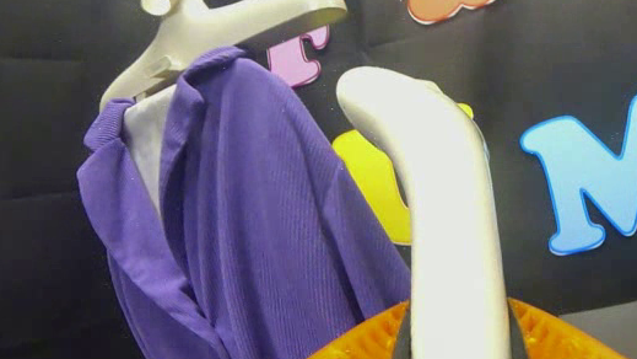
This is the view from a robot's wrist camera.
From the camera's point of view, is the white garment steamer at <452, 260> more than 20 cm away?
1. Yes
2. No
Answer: 2
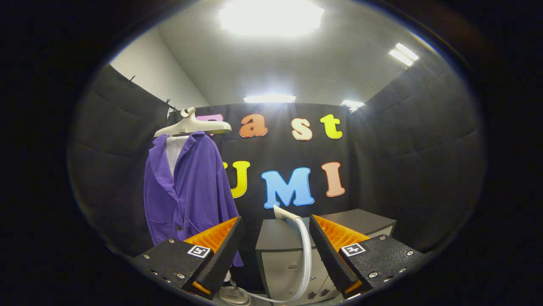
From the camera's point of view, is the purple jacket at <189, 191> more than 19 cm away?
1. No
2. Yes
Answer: 2
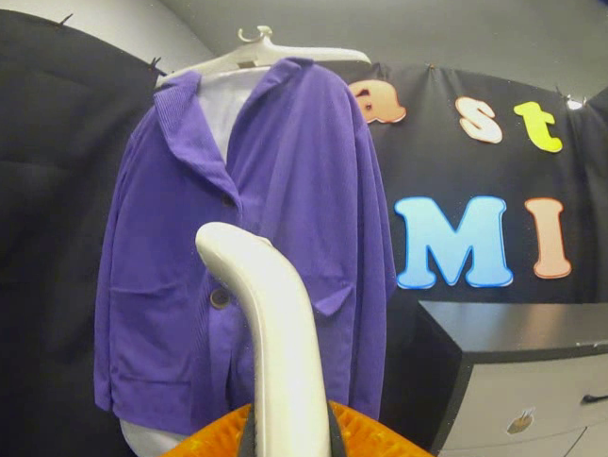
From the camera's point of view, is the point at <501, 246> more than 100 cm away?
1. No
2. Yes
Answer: 1
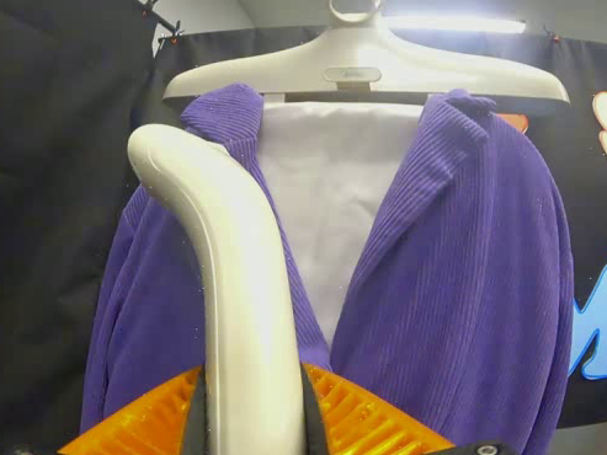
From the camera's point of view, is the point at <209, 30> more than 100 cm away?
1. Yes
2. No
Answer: 1
